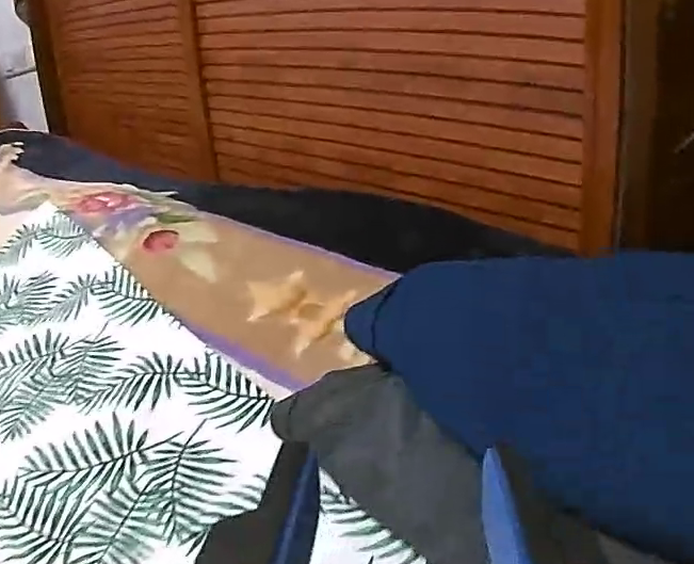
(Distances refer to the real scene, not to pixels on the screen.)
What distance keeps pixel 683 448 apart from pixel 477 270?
0.198 meters

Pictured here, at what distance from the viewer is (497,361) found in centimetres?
35.3

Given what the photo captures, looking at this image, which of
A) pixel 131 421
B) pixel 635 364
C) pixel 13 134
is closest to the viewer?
pixel 635 364

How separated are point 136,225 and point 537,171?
18.79 inches

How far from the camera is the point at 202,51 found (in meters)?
0.987

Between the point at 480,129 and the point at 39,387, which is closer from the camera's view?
the point at 39,387

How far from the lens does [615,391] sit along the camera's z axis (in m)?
0.301

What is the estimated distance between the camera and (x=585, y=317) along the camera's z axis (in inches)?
13.97

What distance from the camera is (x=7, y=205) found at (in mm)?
999

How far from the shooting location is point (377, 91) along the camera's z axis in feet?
2.528

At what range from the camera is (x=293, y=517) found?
102 millimetres

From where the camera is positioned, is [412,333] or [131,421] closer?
[412,333]

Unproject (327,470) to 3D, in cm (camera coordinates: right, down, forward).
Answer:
(-1.3, 12.2, 41.3)

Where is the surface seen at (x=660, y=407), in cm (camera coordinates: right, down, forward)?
(14.7, 6.0, 28.1)

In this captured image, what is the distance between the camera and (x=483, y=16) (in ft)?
2.069

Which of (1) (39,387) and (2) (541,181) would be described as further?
(2) (541,181)

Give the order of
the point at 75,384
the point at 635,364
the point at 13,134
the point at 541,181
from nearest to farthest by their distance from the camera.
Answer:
the point at 635,364, the point at 75,384, the point at 541,181, the point at 13,134

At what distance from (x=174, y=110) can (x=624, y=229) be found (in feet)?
2.666

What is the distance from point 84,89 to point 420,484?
134.0 centimetres

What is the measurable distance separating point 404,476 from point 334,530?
3.28 inches

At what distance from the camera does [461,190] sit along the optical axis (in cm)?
74.4

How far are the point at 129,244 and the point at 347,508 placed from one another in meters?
0.458

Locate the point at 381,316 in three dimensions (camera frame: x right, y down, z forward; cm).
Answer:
(2.2, 2.2, 42.6)
